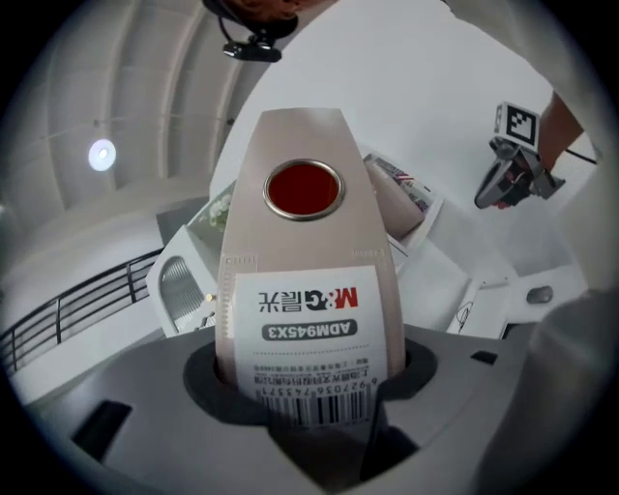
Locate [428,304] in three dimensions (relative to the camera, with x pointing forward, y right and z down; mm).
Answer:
(611, 618, 309)

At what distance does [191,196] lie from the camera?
117.05 inches

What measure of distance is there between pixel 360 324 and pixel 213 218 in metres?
0.535

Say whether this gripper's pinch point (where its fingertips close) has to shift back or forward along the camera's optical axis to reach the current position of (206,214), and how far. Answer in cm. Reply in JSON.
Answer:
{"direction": "forward", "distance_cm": 34.3}

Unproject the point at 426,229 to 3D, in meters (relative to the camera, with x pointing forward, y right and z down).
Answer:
(0.359, 0.334, -0.045)

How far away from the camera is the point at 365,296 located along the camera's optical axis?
6.8cm

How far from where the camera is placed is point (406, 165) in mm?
515

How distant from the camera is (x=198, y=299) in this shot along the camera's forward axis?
36.9cm

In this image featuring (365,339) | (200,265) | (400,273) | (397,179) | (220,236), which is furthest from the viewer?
(220,236)

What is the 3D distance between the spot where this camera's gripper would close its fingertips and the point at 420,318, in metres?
0.864

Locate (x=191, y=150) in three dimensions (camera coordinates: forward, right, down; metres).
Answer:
(2.939, -3.285, -2.632)

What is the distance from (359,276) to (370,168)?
49.8 cm

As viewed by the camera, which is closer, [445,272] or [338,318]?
[338,318]

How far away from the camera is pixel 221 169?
1634 mm

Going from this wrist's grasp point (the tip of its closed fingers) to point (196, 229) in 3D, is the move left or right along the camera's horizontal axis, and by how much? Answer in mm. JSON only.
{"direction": "left", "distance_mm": 445}

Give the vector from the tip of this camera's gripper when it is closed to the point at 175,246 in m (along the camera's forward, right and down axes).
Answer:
(0.308, -0.499, -0.050)

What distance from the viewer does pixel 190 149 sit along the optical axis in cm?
288.4

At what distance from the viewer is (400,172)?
43.4 centimetres

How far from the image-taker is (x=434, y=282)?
1.944 feet

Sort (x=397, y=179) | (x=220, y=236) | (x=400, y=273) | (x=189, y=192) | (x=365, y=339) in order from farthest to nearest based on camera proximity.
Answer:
(x=189, y=192) → (x=220, y=236) → (x=397, y=179) → (x=400, y=273) → (x=365, y=339)

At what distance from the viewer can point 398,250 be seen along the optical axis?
35.4cm

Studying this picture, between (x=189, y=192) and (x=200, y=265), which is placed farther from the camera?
(x=189, y=192)

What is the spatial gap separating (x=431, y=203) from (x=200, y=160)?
17.086 ft

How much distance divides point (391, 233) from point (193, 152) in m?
5.056

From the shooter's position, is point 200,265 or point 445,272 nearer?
point 200,265

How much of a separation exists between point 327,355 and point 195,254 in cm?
50.5

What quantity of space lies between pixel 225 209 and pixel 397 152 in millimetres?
732
